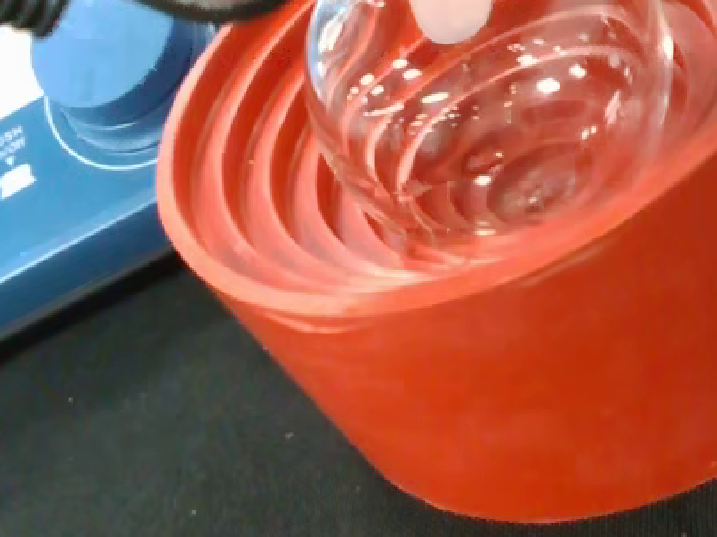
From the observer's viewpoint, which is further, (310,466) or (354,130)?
(310,466)

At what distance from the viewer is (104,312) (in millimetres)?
228

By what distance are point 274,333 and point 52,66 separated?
0.321 feet

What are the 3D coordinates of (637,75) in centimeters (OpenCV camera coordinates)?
(3.7, -2.5, 14.3)

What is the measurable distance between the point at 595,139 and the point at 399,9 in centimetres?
3.1

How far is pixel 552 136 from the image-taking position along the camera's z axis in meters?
0.147

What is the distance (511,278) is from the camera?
0.364 feet

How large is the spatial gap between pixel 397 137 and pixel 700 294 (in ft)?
0.155

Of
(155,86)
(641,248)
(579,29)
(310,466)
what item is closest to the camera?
(641,248)

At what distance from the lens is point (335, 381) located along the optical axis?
0.133 meters

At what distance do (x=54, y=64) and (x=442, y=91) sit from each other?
0.092 metres

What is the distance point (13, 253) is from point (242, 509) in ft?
0.237

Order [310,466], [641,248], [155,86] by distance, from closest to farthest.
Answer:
[641,248] → [310,466] → [155,86]

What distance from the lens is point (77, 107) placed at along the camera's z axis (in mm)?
200

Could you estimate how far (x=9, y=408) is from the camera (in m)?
0.222

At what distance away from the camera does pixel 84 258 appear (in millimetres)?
210

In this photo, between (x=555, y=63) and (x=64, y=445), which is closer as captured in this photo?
(x=555, y=63)

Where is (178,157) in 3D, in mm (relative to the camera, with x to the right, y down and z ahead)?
(-25, -16, 157)

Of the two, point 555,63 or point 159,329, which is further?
point 159,329

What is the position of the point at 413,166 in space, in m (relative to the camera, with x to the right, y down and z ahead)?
(0.007, -0.014, 0.147)

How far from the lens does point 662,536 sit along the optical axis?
0.138m

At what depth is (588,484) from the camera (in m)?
0.137

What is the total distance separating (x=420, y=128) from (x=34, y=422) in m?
0.111
